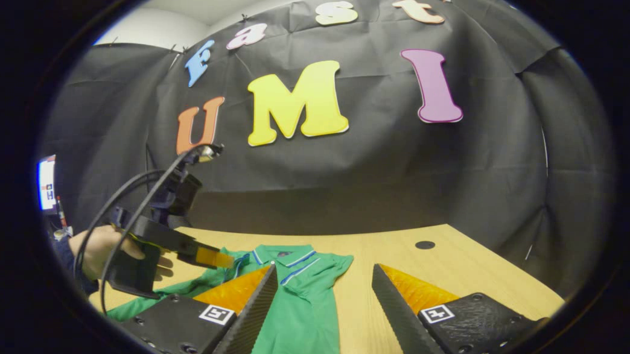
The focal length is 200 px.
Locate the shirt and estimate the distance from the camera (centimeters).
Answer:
(299, 323), 21.3 centimeters

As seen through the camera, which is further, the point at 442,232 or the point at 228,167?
the point at 228,167

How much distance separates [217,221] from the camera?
67.0 centimetres

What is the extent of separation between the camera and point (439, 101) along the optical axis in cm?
44.0

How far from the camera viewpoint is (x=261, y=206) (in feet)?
2.026

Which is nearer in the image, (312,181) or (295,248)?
(295,248)

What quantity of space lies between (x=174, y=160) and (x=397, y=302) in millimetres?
988

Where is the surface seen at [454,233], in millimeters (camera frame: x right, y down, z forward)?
(399, 182, 431)

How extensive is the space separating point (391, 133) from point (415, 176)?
15.3cm

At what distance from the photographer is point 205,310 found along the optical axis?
6.0cm

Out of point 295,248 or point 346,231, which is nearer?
point 295,248

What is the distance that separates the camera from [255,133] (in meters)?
0.626

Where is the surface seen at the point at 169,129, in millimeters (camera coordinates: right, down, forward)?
(-763, -290, 777)

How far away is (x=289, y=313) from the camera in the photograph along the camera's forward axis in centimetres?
23.8

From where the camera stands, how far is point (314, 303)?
257 mm

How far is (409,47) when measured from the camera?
478 millimetres

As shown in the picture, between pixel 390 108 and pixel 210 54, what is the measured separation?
1.038m

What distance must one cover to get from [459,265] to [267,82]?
0.849 m
